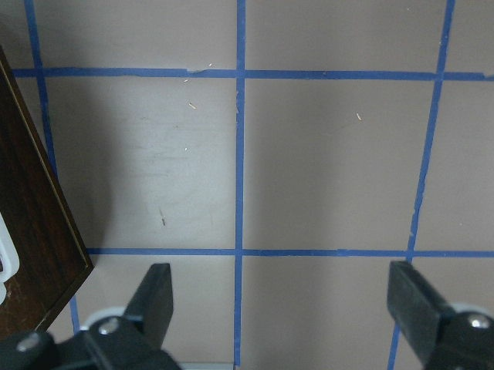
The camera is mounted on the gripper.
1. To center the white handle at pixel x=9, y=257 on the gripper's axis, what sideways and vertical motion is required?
Left by 0.222m, down by 0.054m
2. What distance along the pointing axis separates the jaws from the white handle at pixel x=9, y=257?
About 0.134m
